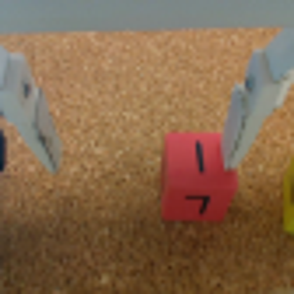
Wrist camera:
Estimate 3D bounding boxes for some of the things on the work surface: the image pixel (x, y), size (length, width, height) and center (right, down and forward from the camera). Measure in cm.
- red cube: [197, 183]; [3.5, 3.0, 4.2]; [2.5, 1.8, 19.1] cm

